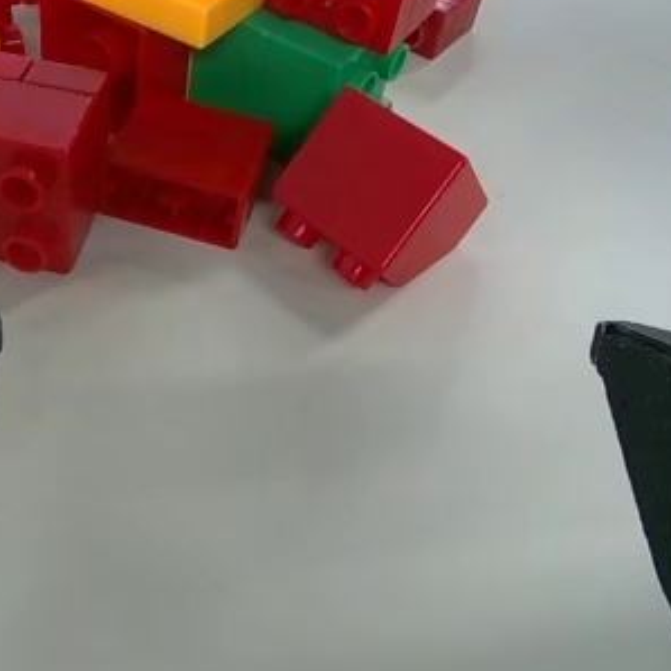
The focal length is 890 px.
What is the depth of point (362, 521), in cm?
13.8
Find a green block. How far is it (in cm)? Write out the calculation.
Pixel: (279, 72)
Opposite edges: (275, 151), (307, 24)
Apparent size = sqrt((307 - 275)^2 + (151 - 24)^2) = 131 px
Physical size ≈ 2.8 cm
Distance from the camera = focal length * physical size / apparent size = 890 * 2.8 / 131 = 19.0 cm
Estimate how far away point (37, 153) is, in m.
0.15
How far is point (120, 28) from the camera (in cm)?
18.9
